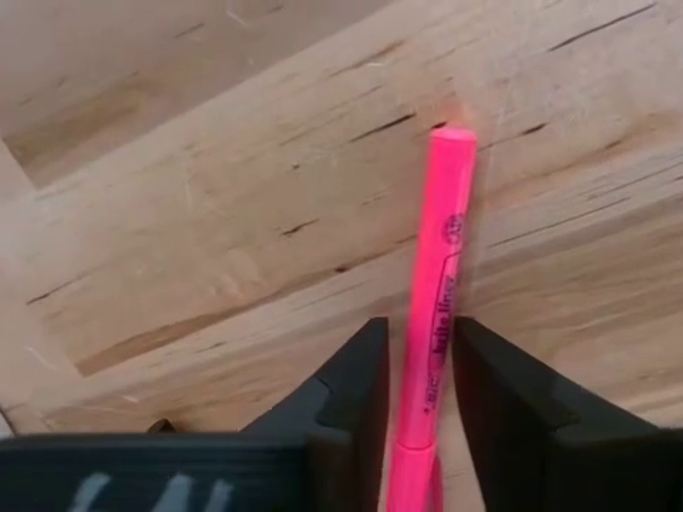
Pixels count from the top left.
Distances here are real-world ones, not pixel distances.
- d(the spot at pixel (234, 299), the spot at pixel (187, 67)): 53 millimeters
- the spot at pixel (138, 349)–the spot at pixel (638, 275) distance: 125 millimeters
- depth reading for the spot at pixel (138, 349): 126 millimeters
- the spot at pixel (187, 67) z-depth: 98 millimeters
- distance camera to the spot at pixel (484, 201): 98 millimeters
